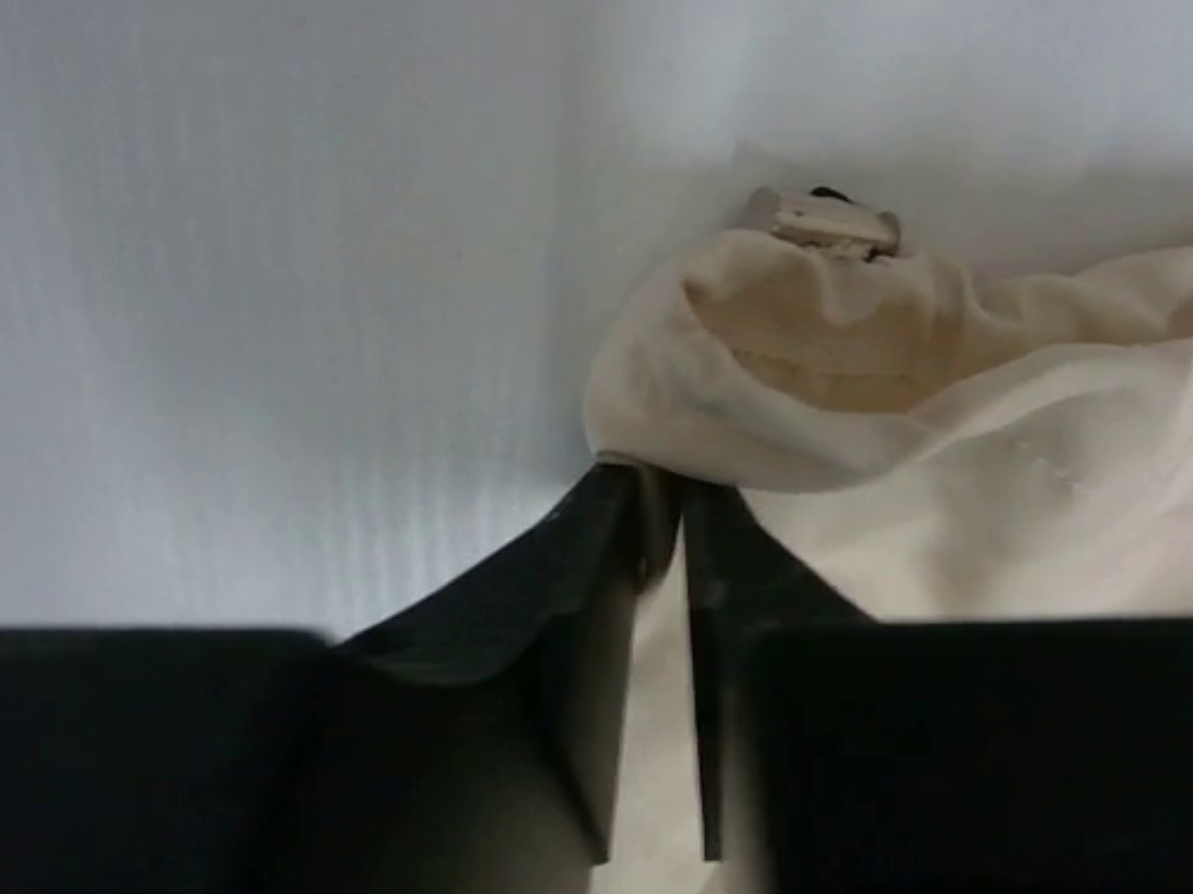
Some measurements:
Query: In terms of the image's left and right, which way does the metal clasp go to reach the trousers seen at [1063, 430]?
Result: right
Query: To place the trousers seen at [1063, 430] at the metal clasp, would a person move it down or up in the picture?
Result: up
